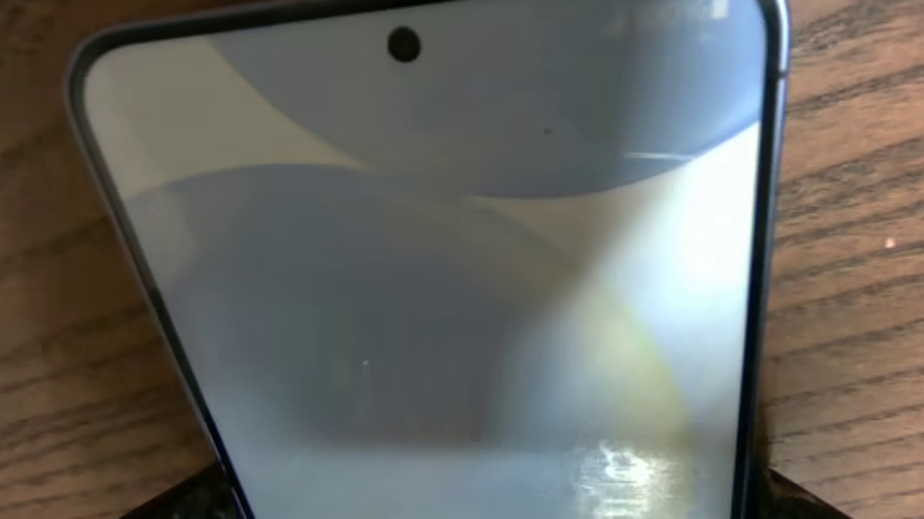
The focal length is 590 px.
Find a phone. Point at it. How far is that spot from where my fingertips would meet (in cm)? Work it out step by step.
Where the fingertips would meet: pixel (496, 493), depth: about 9.5 cm
Phone: pixel (435, 171), depth: about 6.6 cm
Ahead = object depth - fingertip depth = 6.6 - 9.5 = -2.9 cm
Right of the fingertips: about -0.7 cm
Down from the fingertips: about -4.7 cm
Straight-line distance = sqrt(ahead^2 + right^2 + down^2) = sqrt((-2.9)^2 + (-0.7)^2 + (-4.7)^2) = 5.6 cm
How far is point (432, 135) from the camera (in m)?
0.06
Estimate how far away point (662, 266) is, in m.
0.07
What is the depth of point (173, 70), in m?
0.06
